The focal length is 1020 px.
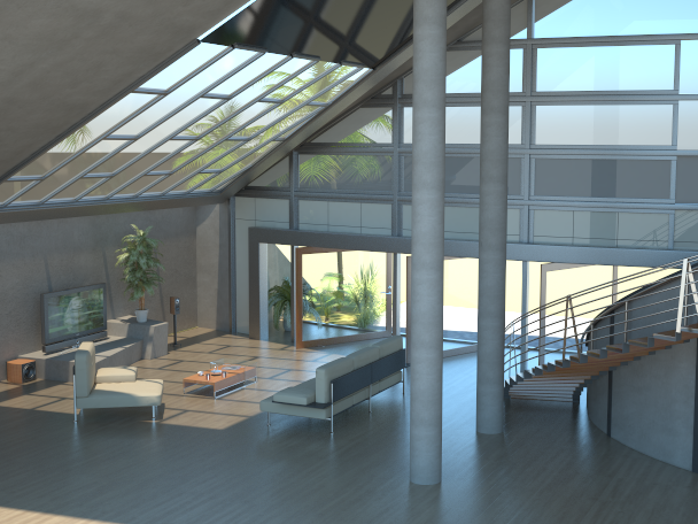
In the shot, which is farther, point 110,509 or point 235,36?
point 235,36

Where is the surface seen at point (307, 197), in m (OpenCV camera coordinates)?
(-0.81, -1.27, 19.91)

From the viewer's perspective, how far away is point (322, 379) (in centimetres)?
1399

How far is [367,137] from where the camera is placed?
19042 mm

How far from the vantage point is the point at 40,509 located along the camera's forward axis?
37.0 ft

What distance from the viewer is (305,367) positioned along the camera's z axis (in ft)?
59.9

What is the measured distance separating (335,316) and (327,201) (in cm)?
233

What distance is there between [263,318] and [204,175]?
3.43m

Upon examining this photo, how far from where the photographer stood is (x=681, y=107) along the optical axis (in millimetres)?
16304

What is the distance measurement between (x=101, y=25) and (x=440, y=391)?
5.60 metres

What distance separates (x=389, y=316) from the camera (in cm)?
2101

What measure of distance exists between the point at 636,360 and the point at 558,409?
2649mm

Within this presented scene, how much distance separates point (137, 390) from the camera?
14876mm

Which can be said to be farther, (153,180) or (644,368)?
(153,180)

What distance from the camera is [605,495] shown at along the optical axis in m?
11.5

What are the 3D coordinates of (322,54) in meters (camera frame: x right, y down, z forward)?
(-0.40, -3.10, 15.25)

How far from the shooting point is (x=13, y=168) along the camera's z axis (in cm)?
1427

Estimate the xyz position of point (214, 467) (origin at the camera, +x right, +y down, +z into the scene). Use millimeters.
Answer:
(-1660, 2529, 12683)

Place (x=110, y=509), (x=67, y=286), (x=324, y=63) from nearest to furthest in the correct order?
1. (x=110, y=509)
2. (x=324, y=63)
3. (x=67, y=286)

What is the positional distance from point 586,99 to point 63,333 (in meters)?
9.82

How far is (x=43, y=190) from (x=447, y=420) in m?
6.97

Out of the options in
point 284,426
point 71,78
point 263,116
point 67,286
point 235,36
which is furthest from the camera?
point 67,286
